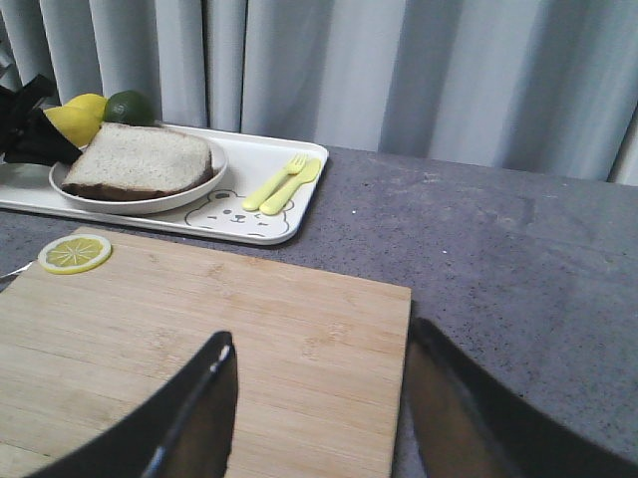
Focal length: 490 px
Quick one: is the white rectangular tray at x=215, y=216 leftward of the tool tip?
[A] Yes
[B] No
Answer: [A]
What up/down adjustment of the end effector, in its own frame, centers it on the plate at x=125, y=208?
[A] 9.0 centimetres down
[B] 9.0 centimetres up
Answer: [A]
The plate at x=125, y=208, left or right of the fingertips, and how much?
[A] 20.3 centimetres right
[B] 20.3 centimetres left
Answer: [B]
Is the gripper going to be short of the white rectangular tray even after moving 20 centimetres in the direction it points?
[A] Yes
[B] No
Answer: [A]
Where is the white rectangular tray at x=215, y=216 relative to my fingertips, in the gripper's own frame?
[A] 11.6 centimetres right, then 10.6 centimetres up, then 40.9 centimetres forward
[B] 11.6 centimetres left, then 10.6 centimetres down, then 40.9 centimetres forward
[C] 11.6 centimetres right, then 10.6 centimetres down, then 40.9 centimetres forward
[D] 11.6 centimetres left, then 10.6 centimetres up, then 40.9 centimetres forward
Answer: [B]
